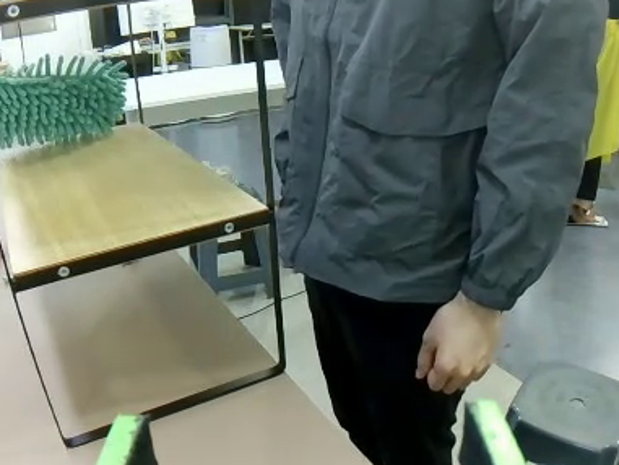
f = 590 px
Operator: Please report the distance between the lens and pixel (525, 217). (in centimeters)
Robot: I'd estimate 51.4 centimeters.
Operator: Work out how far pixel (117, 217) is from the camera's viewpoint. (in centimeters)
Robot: I'd estimate 45.6 centimeters.
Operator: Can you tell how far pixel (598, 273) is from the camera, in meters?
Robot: Close to 2.353 meters.
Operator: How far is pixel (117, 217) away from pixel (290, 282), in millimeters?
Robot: Straight line: 2113 millimeters.
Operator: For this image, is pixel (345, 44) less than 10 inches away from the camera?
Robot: No
